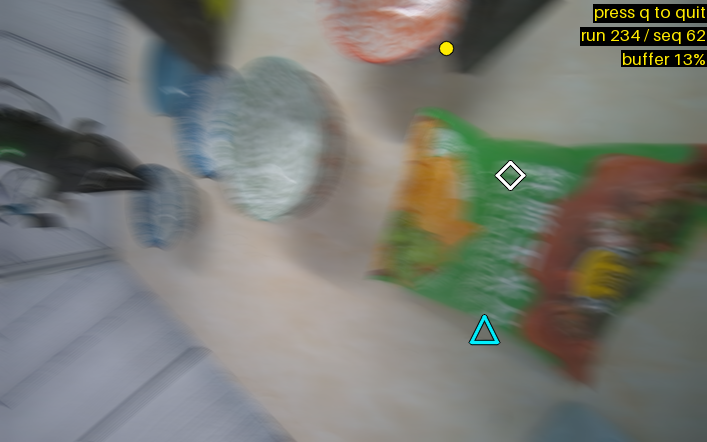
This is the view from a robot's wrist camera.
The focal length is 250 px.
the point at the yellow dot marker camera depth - 7.4in
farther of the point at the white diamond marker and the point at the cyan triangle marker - The point at the cyan triangle marker
